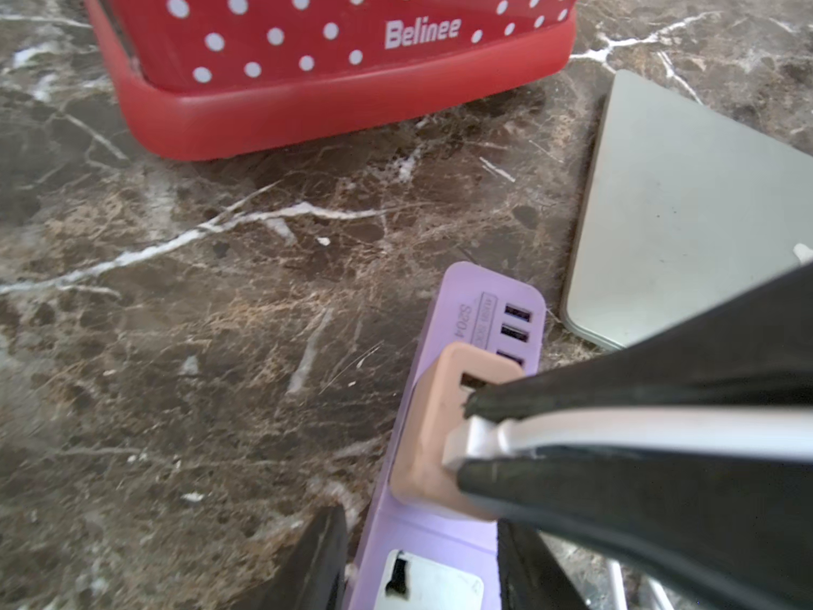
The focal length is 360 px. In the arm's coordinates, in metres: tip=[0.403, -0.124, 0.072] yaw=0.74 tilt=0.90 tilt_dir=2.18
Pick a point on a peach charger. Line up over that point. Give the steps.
Peach charger: pixel (423, 445)
Where the gripper would land: (403, 518)
Gap right in the image ~ -0.002 m
Gap up in the image ~ 0.018 m
Image right, in the arm's axes = (cos(yaw), sin(yaw)) = (cos(0.74), sin(0.74)) = (0.738, 0.674)
Image up, in the arm's axes = (-sin(yaw), cos(yaw)) = (-0.674, 0.738)
Move = gap right * image right + gap up * image up = -0.002 * (0.738, 0.674) + 0.018 * (-0.674, 0.738) = (-0.014, 0.012) m
Goal = tip + move = (0.403, -0.124) + (-0.014, 0.012) = (0.389, -0.112) m
Length of the move = sqrt((-0.014)**2 + 0.012**2) = 0.018 m
Lined up before moving (within 0.02 m)? 0.018 < 0.02, so yes
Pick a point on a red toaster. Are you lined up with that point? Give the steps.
Red toaster: pixel (343, 71)
Where the gripper would land: (403, 518)
Gap right in the image ~ -0.035 m
Gap up in the image ~ 0.184 m
Image right, in the arm's axes = (cos(yaw), sin(yaw)) = (cos(0.74), sin(0.74)) = (0.738, 0.674)
Image up, in the arm's axes = (-sin(yaw), cos(yaw)) = (-0.674, 0.738)
Move = gap right * image right + gap up * image up = -0.035 * (0.738, 0.674) + 0.184 * (-0.674, 0.738) = (-0.150, 0.112) m
Goal = tip + move = (0.403, -0.124) + (-0.150, 0.112) = (0.253, -0.012) m
Length of the move = sqrt((-0.150)**2 + 0.112**2) = 0.187 m
Lined up (within 0.02 m)? 0.187 >= 0.02, so no
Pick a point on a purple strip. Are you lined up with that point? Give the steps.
Purple strip: pixel (457, 289)
Where the gripper would land: (403, 518)
Gap right in the image ~ 0.021 m
Gap up in the image ~ 0.084 m
Image right, in the arm's axes = (cos(yaw), sin(yaw)) = (cos(0.74), sin(0.74)) = (0.738, 0.674)
Image up, in the arm's axes = (-sin(yaw), cos(yaw)) = (-0.674, 0.738)
Move = gap right * image right + gap up * image up = 0.021 * (0.738, 0.674) + 0.084 * (-0.674, 0.738) = (-0.041, 0.076) m
Goal = tip + move = (0.403, -0.124) + (-0.041, 0.076) = (0.362, -0.048) m
Length of the move = sqrt((-0.041)**2 + 0.076**2) = 0.086 m
Lined up (within 0.02 m)? 0.086 >= 0.02, so no
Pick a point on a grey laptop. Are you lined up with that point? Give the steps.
Grey laptop: pixel (689, 222)
Where the gripper would land: (403, 518)
Gap right in the image ~ 0.179 m
Gap up in the image ~ 0.151 m
Image right, in the arm's axes = (cos(yaw), sin(yaw)) = (cos(0.74), sin(0.74)) = (0.738, 0.674)
Image up, in the arm's axes = (-sin(yaw), cos(yaw)) = (-0.674, 0.738)
Move = gap right * image right + gap up * image up = 0.179 * (0.738, 0.674) + 0.151 * (-0.674, 0.738) = (0.030, 0.232) m
Goal = tip + move = (0.403, -0.124) + (0.030, 0.232) = (0.433, 0.108) m
Length of the move = sqrt(0.030**2 + 0.232**2) = 0.234 m
Lined up (within 0.02 m)? 0.234 >= 0.02, so no
